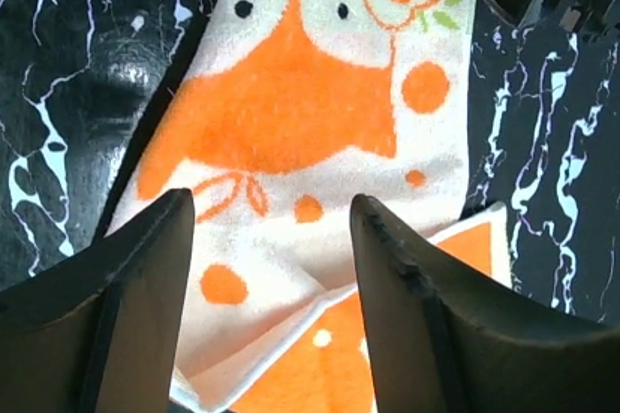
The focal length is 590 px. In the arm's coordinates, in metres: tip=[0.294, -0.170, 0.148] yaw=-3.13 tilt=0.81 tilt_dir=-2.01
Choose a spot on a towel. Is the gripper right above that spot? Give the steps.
Towel: pixel (322, 93)
Where the gripper would land: (158, 136)
Gap right in the picture: about 0.085 m
Gap up in the picture: about 0.017 m
Picture right, in the arm's axes = (cos(yaw), sin(yaw)) = (cos(-3.13), sin(-3.13)) = (-1.000, -0.012)
Picture up, in the arm's axes = (-sin(yaw), cos(yaw)) = (0.012, -1.000)
Move = gap right * picture right + gap up * picture up = 0.085 * (-1.000, -0.012) + 0.017 * (0.012, -1.000) = (-0.085, -0.018) m
New position = tip + move = (0.294, -0.170) + (-0.085, -0.018) = (0.209, -0.188) m
Length of the move = sqrt((-0.085)^2 + (-0.018)^2) = 0.087 m
Lined up (within 0.02 m)? 0.087 >= 0.02, so no
